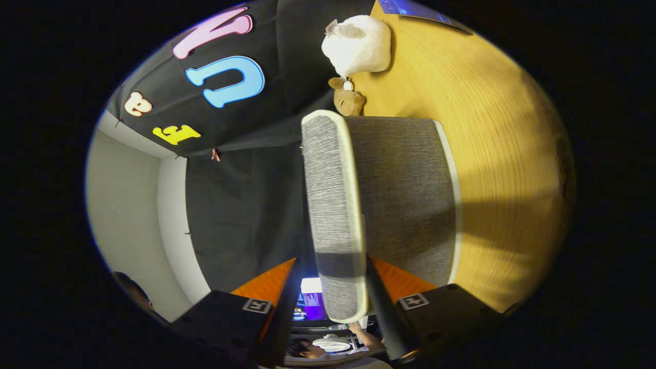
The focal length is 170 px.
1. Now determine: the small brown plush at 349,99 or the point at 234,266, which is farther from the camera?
the point at 234,266
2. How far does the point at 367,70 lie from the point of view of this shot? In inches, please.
approximately 9.3 inches
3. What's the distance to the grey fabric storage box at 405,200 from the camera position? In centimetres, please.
approximately 15.2 centimetres
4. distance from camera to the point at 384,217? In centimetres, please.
approximately 14.8 centimetres
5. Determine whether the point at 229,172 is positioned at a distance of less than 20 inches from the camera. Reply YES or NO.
NO
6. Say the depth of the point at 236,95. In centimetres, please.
approximately 53.2 centimetres
